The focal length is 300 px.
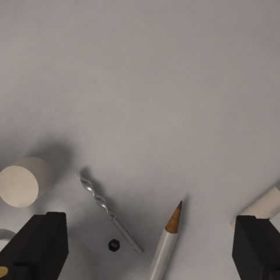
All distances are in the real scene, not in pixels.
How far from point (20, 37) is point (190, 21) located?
14.3 centimetres

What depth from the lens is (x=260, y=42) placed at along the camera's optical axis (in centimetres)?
23.0

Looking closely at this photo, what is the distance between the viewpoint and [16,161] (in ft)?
0.922

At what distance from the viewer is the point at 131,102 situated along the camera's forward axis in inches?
10.02

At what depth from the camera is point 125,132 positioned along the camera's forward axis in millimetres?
261

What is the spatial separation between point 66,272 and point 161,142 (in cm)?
13.3

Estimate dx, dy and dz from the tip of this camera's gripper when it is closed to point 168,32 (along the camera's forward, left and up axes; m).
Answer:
(0.127, -0.019, 0.122)

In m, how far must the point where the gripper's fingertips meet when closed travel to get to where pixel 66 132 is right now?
0.177

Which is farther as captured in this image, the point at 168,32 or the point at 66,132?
the point at 66,132

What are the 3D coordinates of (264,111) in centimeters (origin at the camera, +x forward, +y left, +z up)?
(24.0, -10.2, 2.3)

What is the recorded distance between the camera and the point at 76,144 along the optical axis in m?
0.269

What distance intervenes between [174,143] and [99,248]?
126 millimetres

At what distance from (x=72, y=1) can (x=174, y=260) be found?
0.804 ft

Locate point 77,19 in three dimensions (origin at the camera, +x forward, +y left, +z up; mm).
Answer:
(247, 51, 100)

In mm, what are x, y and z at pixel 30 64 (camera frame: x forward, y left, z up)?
(261, 94, 65)

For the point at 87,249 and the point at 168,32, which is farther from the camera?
the point at 87,249

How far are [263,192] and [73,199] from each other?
171mm

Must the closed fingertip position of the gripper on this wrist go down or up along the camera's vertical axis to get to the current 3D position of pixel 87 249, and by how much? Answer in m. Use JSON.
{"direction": "down", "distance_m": 0.069}

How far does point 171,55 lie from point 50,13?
0.346 ft

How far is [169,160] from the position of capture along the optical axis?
26.0cm

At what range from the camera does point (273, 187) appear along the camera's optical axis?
244 mm

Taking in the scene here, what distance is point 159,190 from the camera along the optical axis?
0.875 ft

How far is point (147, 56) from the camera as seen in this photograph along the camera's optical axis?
0.804 ft
